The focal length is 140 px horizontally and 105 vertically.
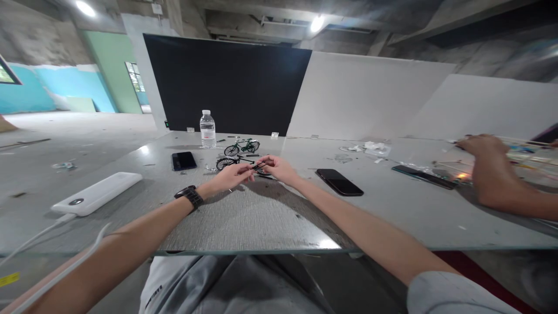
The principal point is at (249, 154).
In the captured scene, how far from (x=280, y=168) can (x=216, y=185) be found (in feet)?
0.57

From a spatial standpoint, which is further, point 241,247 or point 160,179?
point 160,179

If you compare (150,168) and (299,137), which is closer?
(150,168)

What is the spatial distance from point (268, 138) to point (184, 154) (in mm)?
544

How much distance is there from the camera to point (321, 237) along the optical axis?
266mm

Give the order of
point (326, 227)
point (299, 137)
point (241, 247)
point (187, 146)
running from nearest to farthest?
point (241, 247) < point (326, 227) < point (187, 146) < point (299, 137)

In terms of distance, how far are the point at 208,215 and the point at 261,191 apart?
156 millimetres

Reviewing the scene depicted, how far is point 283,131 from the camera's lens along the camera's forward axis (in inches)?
36.43

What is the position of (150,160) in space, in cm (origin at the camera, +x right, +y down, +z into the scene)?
(-37.5, 3.2, 51.4)

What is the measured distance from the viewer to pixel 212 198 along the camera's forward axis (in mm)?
342

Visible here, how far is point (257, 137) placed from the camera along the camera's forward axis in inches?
35.63

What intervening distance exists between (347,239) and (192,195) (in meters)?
0.33

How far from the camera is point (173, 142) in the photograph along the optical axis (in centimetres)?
71.4

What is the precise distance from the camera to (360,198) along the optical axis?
38.9cm

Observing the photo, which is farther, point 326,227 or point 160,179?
point 160,179

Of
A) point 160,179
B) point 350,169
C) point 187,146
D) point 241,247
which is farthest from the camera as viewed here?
point 187,146

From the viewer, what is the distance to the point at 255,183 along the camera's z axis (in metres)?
0.41

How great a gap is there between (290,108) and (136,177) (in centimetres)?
86.5

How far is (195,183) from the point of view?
1.309 feet

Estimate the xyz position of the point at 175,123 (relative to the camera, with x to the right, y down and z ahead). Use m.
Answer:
(-0.463, -0.258, 0.857)

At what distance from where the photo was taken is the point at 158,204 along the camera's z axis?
31.9 centimetres

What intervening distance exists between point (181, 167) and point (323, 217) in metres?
0.46

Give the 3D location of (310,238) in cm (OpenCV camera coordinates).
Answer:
(12.0, 21.5, 26.2)
